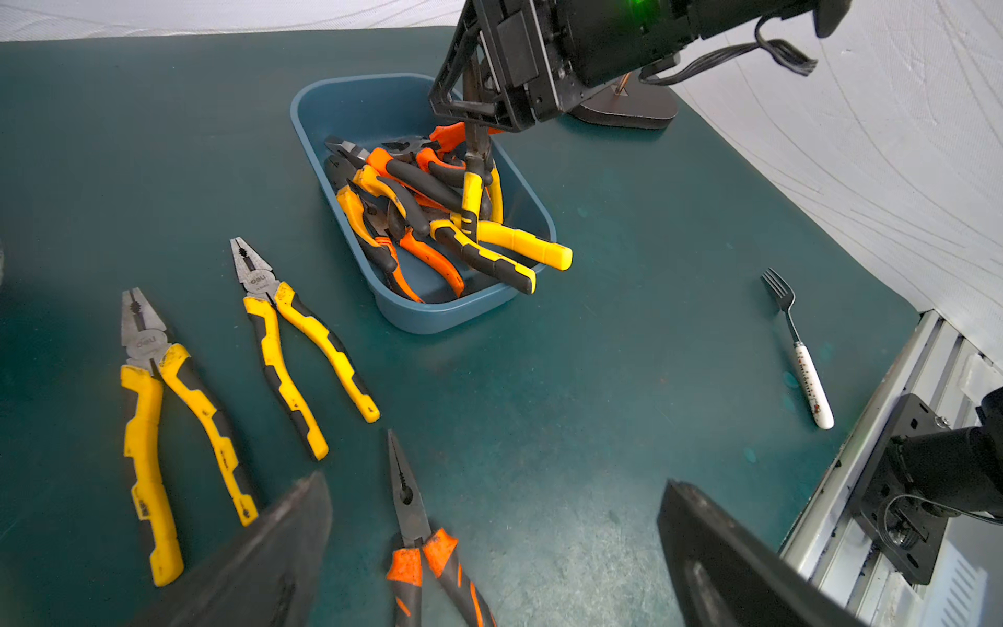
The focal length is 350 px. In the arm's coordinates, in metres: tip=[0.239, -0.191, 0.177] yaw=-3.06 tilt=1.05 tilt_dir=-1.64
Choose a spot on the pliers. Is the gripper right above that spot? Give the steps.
Pliers: pixel (436, 545)
Where the gripper would land: (432, 524)
Gap right in the picture ≈ 0.002 m
Gap up in the picture ≈ -0.010 m
Picture right, in the arm's axes = (cos(yaw), sin(yaw)) = (cos(-3.06), sin(-3.06)) = (-0.997, -0.082)
Picture up, in the arm's axes = (-sin(yaw), cos(yaw)) = (0.082, -0.997)
Move = gap right · picture right + gap up · picture up = 0.002 · (-0.997, -0.082) + (-0.010) · (0.082, -0.997) = (-0.003, 0.010) m
Goal = tip + move = (0.239, -0.191) + (-0.003, 0.010) = (0.236, -0.181) m
Distance to move = √((-0.003)² + 0.010²) = 0.010 m
Lined up (within 0.02 m)? 0.010 < 0.02, so yes
